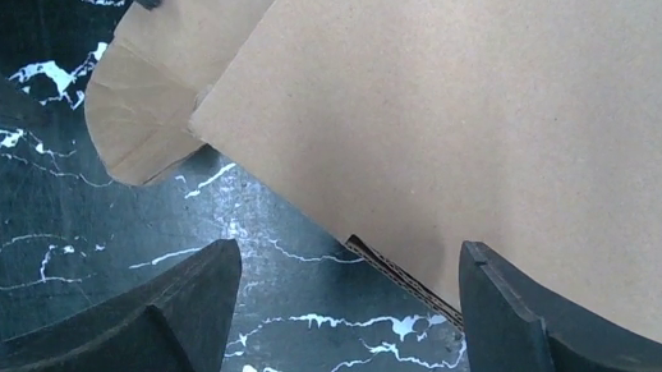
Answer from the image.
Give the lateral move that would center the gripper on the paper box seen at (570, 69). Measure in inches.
Right 2.6 in
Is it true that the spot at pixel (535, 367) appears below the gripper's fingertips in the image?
Yes
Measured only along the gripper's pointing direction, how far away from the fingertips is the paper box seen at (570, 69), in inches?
~1.9 in
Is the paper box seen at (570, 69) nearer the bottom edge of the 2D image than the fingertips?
No
